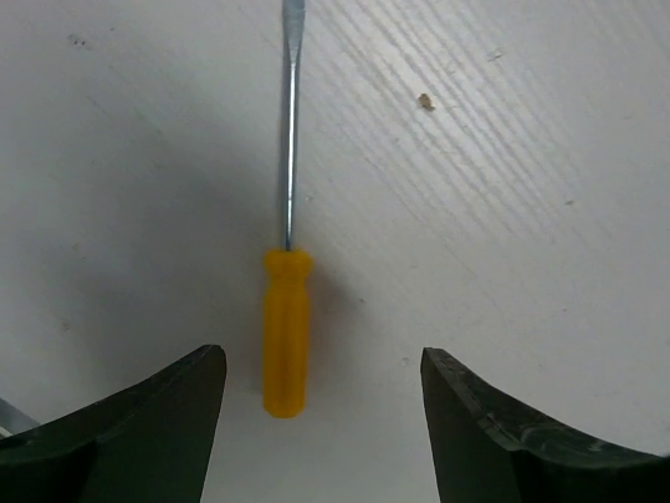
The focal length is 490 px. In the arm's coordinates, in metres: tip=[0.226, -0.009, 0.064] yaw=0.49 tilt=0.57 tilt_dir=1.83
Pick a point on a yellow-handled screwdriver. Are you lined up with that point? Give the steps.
Yellow-handled screwdriver: pixel (286, 326)
Where the gripper would land: (310, 311)
Error right in the image ≈ -0.010 m
Error up in the image ≈ -0.005 m
Image right, in the arm's axes = (cos(yaw), sin(yaw)) = (cos(0.49), sin(0.49)) = (0.882, 0.471)
Image up, in the arm's axes = (-sin(yaw), cos(yaw)) = (-0.471, 0.882)
Move = error right * image right + error up * image up = -0.010 * (0.882, 0.471) + (-0.005) * (-0.471, 0.882) = (-0.006, -0.009) m
New position = tip + move = (0.226, -0.009) + (-0.006, -0.009) = (0.220, -0.018) m
Distance to move = sqrt((-0.006)^2 + (-0.009)^2) = 0.011 m
Lined up (within 0.02 m)? 0.011 < 0.02, so yes
